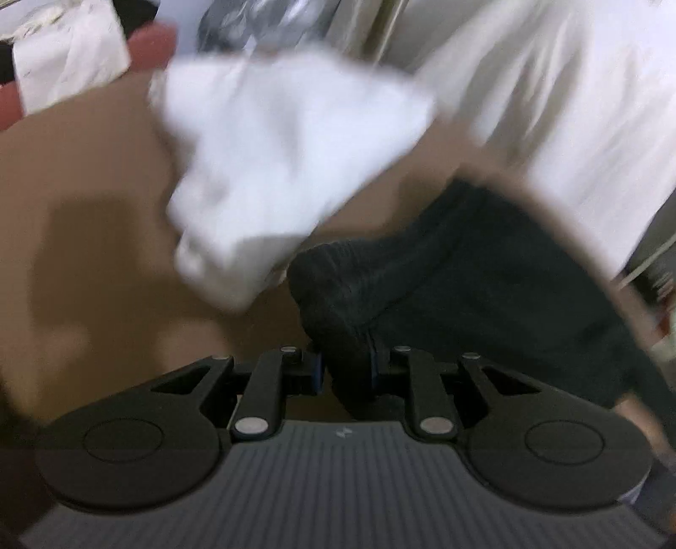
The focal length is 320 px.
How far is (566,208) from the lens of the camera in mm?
695

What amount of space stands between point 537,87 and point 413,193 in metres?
0.603

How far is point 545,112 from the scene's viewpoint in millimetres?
612

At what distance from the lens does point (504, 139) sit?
2.406ft

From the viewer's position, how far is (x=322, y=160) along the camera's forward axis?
0.283 metres

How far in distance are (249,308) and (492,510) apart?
215 millimetres

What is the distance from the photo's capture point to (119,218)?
0.742 feet

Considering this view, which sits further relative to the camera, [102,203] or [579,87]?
[579,87]

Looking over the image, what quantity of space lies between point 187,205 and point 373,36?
1.167 metres

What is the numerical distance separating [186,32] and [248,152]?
805mm

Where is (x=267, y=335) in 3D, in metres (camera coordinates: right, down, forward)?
(-0.053, 0.049, 0.224)

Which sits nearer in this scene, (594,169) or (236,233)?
(236,233)

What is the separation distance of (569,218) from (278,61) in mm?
820

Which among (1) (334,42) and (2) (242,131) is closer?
(2) (242,131)

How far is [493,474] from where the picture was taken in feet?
0.145

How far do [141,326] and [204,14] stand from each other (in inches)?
36.51

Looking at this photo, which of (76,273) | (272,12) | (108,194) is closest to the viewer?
(76,273)

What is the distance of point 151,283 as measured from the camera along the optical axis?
210 millimetres

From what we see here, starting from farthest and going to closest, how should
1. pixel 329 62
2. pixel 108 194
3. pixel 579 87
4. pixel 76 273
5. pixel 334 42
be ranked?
pixel 334 42 → pixel 579 87 → pixel 329 62 → pixel 108 194 → pixel 76 273

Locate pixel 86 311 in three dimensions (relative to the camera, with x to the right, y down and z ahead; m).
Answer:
(-0.186, 0.031, 0.175)

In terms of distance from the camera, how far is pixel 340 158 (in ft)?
0.980

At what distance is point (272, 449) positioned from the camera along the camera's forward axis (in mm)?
55

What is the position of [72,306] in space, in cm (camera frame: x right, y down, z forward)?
(-20.0, 2.8, 17.1)
